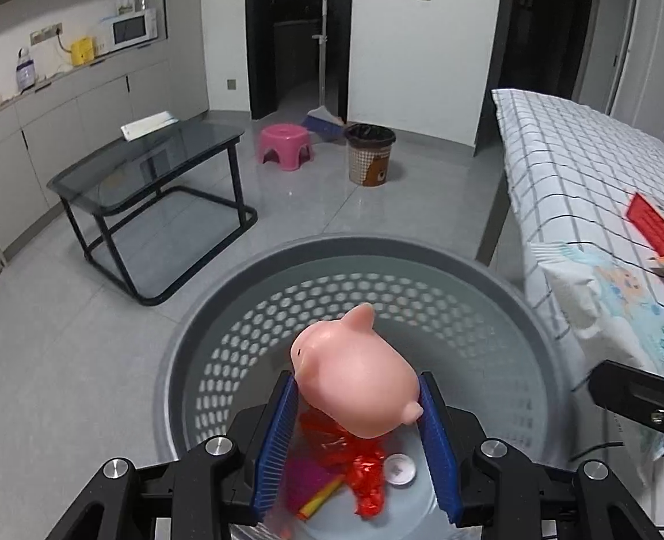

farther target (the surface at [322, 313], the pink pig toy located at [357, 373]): the surface at [322, 313]
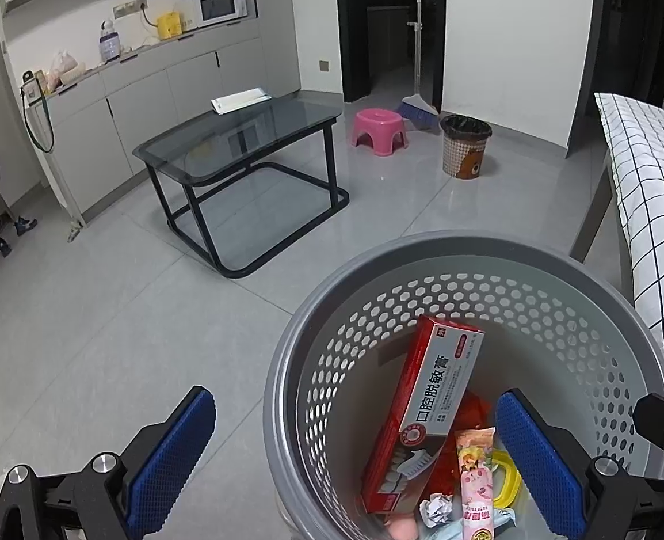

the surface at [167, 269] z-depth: 54.6 inches
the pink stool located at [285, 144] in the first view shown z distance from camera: 73.2 inches
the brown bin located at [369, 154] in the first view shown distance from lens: 66.0 inches
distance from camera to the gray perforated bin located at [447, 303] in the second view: 11.9 inches
